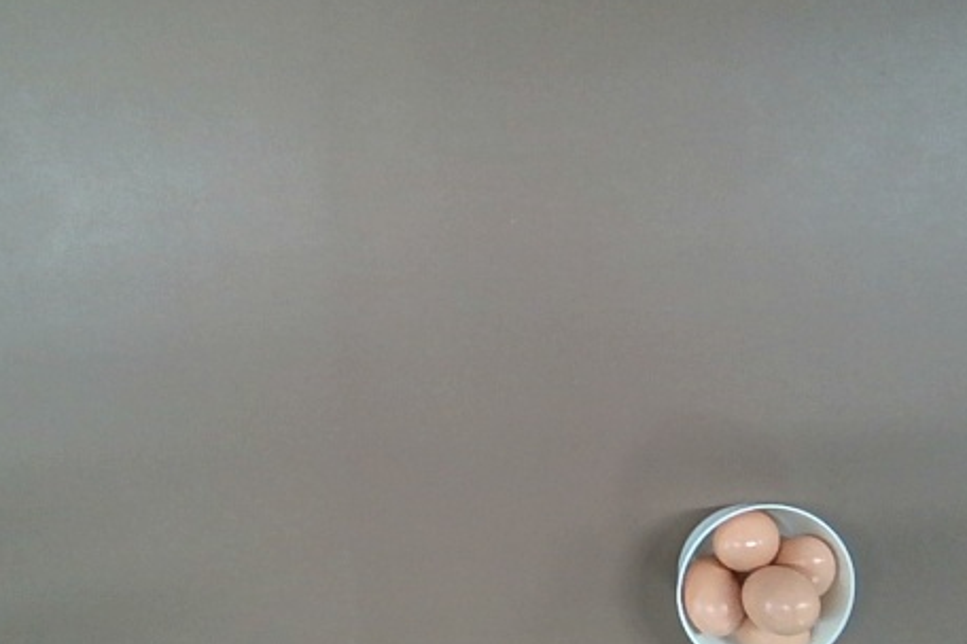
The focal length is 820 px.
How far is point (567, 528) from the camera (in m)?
0.58
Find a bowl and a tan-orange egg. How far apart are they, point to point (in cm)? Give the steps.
Bowl: pixel (796, 520), depth ≈ 55.7 cm
Tan-orange egg: pixel (749, 539), depth ≈ 53.7 cm
Offset in the image plane ≈ 4.0 cm
Depth offset = 55.7 - 53.7 = 2.0 cm
Total distance = √(offset in the image plane² + depth offset²) = √(4.0² + 2.0²) = 4.5 cm
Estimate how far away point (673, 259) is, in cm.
55.8
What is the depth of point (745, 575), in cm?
55.2
